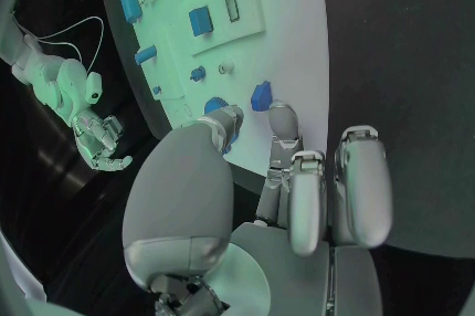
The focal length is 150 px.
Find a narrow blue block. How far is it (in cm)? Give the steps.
Pixel: (200, 19)
Opposite edges: (197, 9), (203, 32)
Size in pixels = sqrt((203 - 197)^2 + (32 - 9)^2) = 24 px
Real size: about 2.0 cm
Distance = focal length * real size / size in pixels = 150 * 2.0 / 24 = 12.5 cm
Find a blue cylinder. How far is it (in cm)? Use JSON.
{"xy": [150, 52], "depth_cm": 20.6}
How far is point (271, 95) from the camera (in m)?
0.151
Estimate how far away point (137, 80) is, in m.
0.380
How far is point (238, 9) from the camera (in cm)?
11.5
